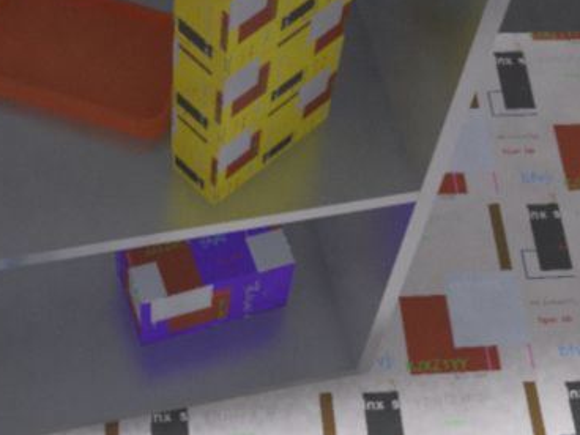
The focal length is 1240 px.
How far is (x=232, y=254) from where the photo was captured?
90.7 centimetres

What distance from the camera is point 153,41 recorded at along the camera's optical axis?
2.484ft

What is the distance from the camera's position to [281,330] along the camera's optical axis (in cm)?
96.3

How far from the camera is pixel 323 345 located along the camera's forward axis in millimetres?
959

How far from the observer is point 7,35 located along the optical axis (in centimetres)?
74.9

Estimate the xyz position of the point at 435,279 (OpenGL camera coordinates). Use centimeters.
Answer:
(11.9, -5.1, -101.1)

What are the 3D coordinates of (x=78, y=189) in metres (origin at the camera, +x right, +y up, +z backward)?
(-0.120, 0.016, -0.704)

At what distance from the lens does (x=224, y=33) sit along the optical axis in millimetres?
575

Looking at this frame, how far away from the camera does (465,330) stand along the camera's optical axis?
990mm

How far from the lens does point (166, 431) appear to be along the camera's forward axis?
925 millimetres

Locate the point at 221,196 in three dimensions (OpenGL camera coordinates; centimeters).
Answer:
(-3.9, 1.2, -70.4)

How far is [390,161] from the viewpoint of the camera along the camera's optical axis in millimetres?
733
